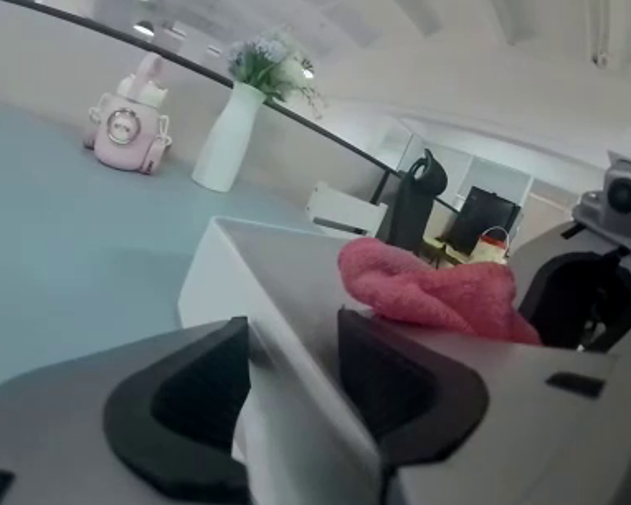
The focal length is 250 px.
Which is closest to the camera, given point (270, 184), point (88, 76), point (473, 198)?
point (88, 76)

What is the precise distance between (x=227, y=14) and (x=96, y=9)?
2.587 m

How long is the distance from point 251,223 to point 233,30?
19.755 ft

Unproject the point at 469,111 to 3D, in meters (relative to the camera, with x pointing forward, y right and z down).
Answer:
(2.731, 2.151, -1.772)

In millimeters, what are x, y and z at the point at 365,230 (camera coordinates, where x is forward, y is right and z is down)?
(950, 193, -81)

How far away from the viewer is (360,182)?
3.364 ft

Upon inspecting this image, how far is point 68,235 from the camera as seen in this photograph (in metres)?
0.172

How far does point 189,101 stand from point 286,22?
15.889 feet

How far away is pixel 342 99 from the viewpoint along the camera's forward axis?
422.2 centimetres

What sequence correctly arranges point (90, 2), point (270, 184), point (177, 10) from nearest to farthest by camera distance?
1. point (270, 184)
2. point (90, 2)
3. point (177, 10)

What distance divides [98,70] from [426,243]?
5.580 ft

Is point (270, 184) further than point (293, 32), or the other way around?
point (293, 32)

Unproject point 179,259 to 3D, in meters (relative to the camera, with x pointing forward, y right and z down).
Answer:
(0.245, -0.143, 0.013)

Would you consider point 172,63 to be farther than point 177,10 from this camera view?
No

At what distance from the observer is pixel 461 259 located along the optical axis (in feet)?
4.612

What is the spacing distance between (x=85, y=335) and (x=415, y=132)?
18.288ft

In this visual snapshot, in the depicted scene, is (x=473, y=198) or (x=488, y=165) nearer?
(x=473, y=198)

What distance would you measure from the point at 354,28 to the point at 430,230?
159.58 inches

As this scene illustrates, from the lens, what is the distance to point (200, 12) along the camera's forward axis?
10.485ft

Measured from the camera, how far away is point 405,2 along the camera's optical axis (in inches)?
91.74

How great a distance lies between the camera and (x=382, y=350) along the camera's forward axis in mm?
83

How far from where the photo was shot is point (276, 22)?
338.5 centimetres

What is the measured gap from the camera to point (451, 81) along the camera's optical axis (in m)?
2.844
